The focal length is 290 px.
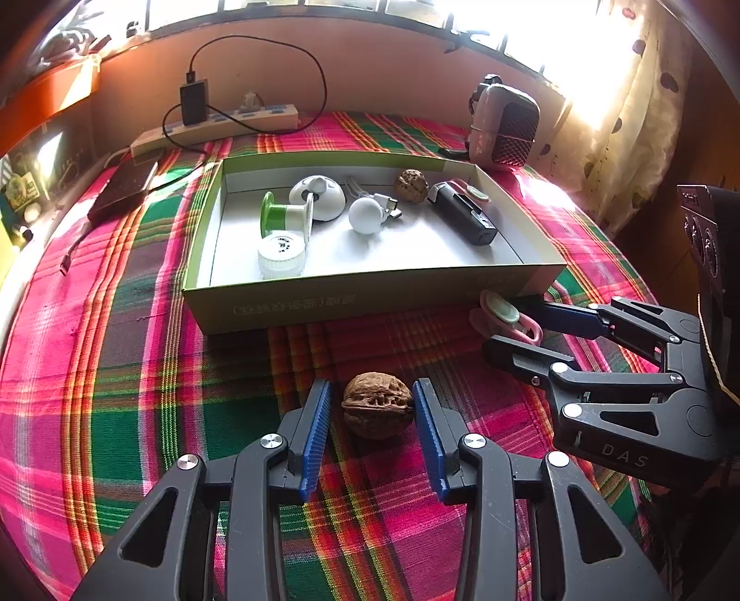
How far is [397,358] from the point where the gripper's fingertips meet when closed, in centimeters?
2.3

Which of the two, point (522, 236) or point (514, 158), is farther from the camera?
point (514, 158)

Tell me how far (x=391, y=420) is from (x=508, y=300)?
0.127 meters

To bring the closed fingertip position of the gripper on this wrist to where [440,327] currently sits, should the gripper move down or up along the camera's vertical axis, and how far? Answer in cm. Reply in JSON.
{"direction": "up", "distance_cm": 2.7}

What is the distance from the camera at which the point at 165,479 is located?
54 millimetres

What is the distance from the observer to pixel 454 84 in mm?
419

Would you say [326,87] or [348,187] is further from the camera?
[326,87]

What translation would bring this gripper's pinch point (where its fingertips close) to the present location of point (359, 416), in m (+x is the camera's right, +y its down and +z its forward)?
(-0.004, 0.006, -0.023)

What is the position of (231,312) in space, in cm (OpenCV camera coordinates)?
(-6.4, -0.1, 12.1)

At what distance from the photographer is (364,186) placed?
0.779ft

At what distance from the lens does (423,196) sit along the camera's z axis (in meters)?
0.222

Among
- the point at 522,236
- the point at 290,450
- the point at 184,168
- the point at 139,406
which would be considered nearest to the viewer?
the point at 290,450

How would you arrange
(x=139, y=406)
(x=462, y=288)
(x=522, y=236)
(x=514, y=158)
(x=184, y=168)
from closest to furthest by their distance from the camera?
(x=139, y=406) < (x=462, y=288) < (x=522, y=236) < (x=184, y=168) < (x=514, y=158)

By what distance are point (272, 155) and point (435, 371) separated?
0.199 m

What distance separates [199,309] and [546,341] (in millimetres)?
208

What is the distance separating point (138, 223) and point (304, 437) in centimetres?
23.5

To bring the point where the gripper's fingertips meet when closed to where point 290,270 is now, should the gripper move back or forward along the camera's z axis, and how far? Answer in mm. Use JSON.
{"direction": "forward", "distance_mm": 19}

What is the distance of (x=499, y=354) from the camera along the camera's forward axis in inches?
5.40

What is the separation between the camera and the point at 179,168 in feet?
0.783

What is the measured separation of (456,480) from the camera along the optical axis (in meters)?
0.066

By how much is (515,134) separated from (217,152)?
38.6 centimetres

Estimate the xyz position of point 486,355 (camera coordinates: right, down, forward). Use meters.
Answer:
(0.063, 0.023, 0.145)

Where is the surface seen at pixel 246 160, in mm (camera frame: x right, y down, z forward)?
(-99, -123, 188)

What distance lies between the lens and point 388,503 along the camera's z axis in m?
0.101

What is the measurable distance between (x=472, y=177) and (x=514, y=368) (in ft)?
0.699

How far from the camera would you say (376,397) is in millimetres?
109

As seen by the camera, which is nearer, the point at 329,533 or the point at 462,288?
the point at 329,533
